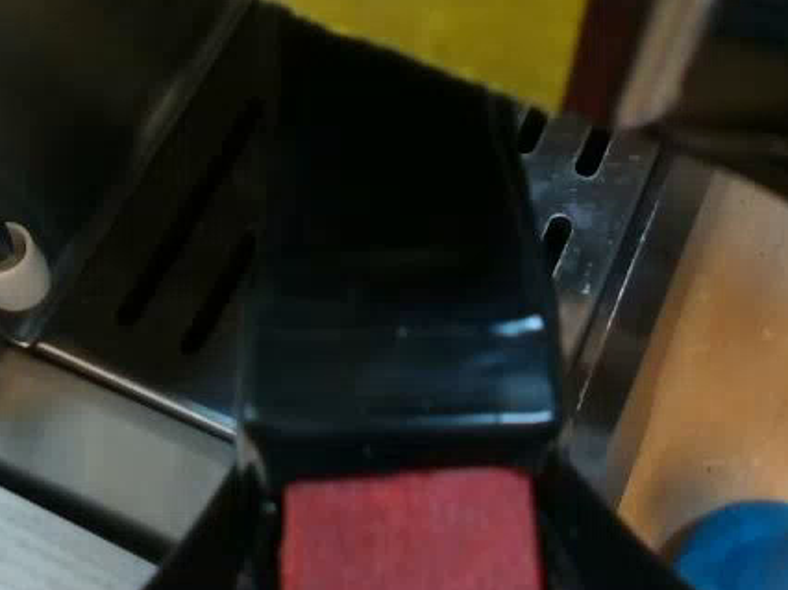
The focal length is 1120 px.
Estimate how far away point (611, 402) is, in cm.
24.6
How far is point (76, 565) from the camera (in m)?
0.230
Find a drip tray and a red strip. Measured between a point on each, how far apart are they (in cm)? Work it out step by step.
Drip tray: at (145, 322), depth ≈ 25.0 cm
Red strip: at (411, 568), depth ≈ 8.4 cm
Gap in the image plane ≈ 5.2 cm
Depth gap = 25.0 - 8.4 = 16.6 cm
Straight-line distance = √(gap in the image plane² + depth gap²) = √(5.2² + 16.6²) = 17.4 cm
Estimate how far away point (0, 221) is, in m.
0.209
